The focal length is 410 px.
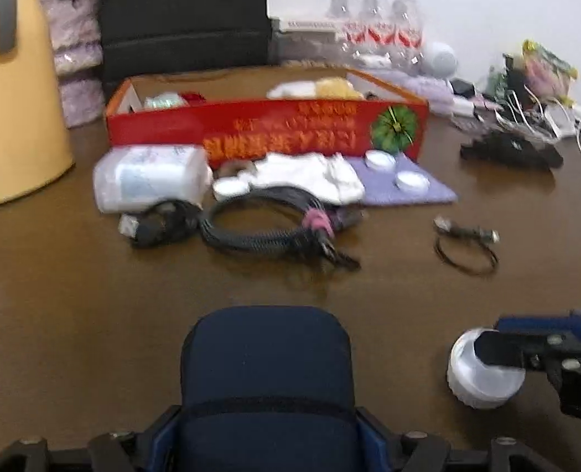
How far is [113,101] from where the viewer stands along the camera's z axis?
0.386 m

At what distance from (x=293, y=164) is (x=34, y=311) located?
249mm

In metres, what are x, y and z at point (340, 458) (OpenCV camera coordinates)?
(0.015, 0.064, 0.107)

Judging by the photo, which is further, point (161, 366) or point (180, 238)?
point (180, 238)

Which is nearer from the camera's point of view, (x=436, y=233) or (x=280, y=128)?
(x=436, y=233)

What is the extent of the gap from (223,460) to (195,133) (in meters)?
0.317

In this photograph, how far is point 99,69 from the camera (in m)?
0.569

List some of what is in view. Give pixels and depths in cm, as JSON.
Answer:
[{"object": "navy case", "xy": [266, 394], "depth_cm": 12.3}, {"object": "brown table", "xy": [47, 317], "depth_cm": 21.8}]

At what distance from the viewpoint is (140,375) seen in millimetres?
185

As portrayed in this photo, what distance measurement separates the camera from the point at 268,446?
0.352 ft

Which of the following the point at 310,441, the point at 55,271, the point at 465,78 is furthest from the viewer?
the point at 465,78

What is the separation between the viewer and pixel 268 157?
393mm

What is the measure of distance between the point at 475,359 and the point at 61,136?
43.7 centimetres

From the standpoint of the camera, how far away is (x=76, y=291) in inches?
9.42

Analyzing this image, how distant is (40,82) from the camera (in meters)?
0.343

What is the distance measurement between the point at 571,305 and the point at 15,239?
0.443 m

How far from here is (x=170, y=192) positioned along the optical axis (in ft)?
0.979

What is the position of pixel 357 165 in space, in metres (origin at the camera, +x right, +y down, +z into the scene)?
(0.066, -0.072, 0.408)
